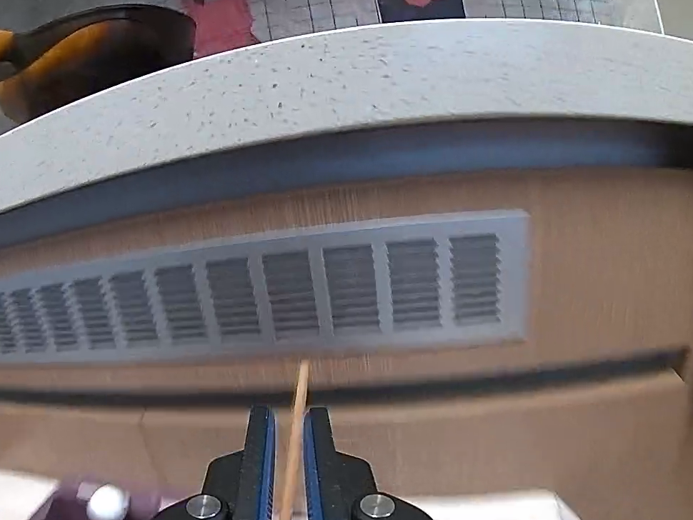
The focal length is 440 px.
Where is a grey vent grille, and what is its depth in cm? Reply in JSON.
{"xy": [233, 294], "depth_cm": 28.1}
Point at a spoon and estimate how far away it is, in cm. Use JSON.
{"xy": [106, 505], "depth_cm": 22.6}
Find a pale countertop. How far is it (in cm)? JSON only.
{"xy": [290, 73], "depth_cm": 20.2}
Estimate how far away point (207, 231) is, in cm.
27.0
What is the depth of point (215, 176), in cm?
25.6
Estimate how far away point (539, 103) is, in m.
0.181
